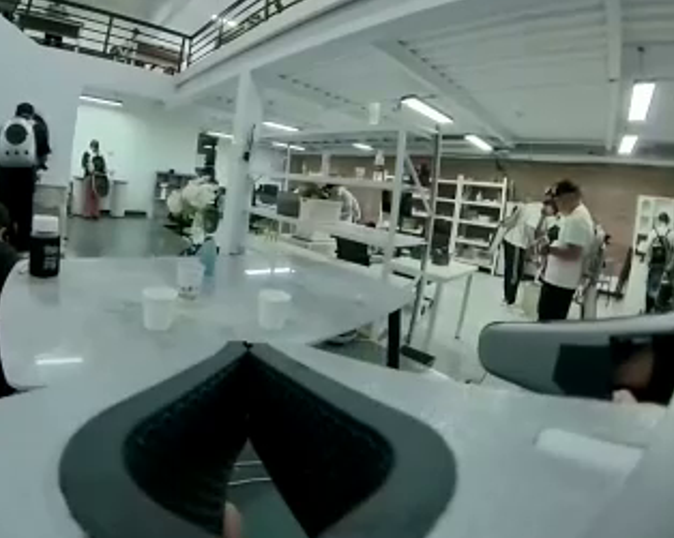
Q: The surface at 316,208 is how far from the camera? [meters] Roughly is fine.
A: Depth: 2.8 m.
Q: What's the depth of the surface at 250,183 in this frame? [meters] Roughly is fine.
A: I'd say 3.6 m.
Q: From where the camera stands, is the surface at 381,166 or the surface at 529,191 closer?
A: The surface at 381,166 is closest.
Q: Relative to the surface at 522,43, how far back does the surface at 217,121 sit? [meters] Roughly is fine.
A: Close to 2.7 m.
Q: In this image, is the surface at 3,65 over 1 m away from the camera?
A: yes
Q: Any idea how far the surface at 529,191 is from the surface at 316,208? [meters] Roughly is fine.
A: Roughly 4.9 m.
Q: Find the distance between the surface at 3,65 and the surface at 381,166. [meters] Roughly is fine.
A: I get 4.0 m.
